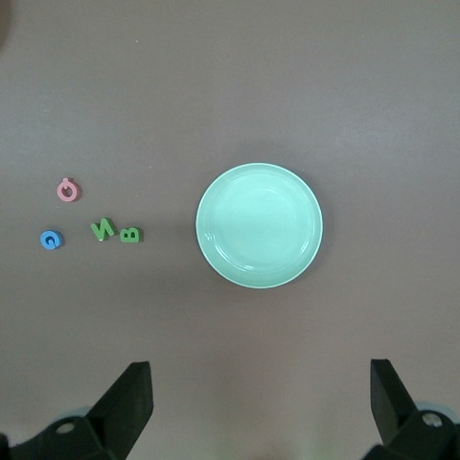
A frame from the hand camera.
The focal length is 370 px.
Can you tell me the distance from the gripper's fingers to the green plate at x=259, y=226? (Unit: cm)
44.5 cm

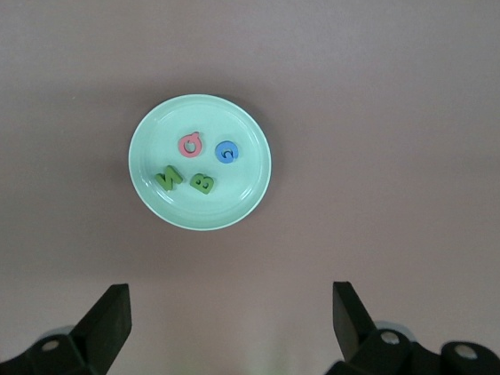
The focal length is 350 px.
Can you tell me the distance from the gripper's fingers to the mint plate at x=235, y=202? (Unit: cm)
35.0 cm

